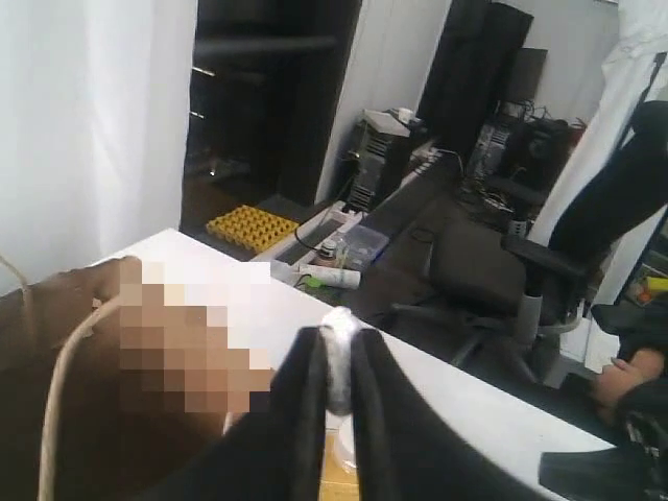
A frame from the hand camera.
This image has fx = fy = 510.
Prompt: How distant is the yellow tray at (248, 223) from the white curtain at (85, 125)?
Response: ~1.65 m

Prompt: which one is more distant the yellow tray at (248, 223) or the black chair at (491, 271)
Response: the yellow tray

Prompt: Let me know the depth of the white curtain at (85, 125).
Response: ~0.72 m

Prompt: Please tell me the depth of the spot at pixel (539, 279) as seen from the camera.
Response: ~1.65 m

